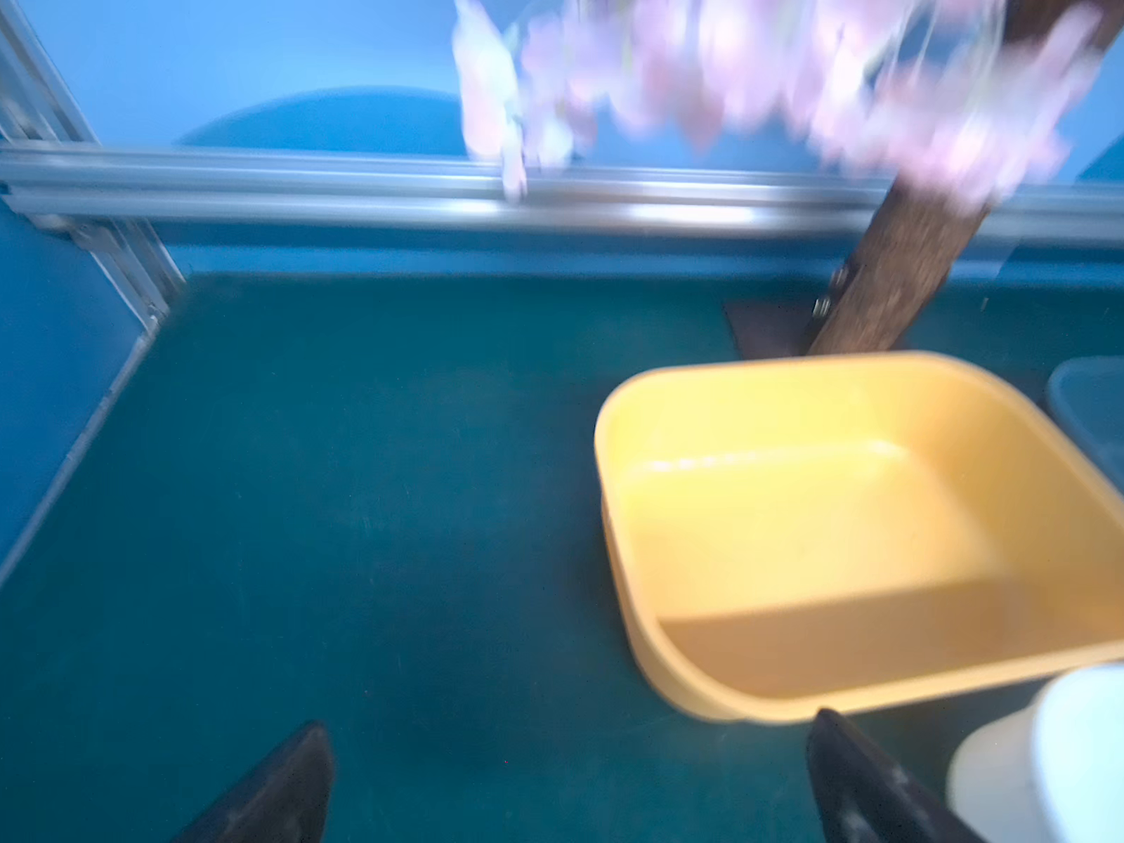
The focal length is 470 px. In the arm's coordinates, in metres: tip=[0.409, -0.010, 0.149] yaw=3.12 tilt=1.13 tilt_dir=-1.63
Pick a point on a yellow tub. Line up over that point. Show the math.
Yellow tub: at (872, 542)
Where the gripper would land: (537, 803)
Error right in the picture ≈ 0.189 m
Error up in the picture ≈ 0.114 m
Picture right, in the arm's axes = (cos(yaw), sin(yaw)) = (cos(3.12), sin(3.12)) = (-1.000, 0.022)
Picture up, in the arm's axes = (-sin(yaw), cos(yaw)) = (-0.022, -1.000)
Move = error right · picture right + error up · picture up = 0.189 · (-1.000, 0.022) + 0.114 · (-0.022, -1.000) = (-0.192, -0.110) m
Goal = tip + move = (0.409, -0.010) + (-0.192, -0.110) = (0.217, -0.120) m
Length of the move = √((-0.192)² + (-0.110)²) = 0.221 m
Lined up before the move (within 0.02 m)? 0.221 ≥ 0.02, so no
